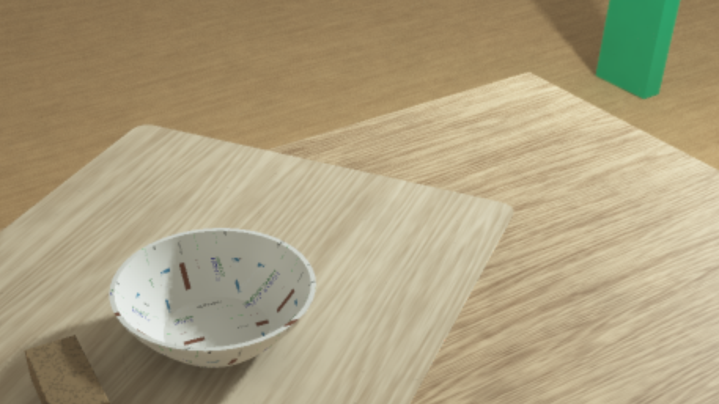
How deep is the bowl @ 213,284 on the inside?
Approx. 5 centimetres
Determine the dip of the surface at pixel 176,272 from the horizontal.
Approx. 51°
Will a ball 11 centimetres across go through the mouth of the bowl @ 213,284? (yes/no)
Yes
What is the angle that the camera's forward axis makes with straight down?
Approx. 58°
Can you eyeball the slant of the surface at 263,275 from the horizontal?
Approx. 50°
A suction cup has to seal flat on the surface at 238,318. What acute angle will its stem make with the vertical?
Approx. 0°
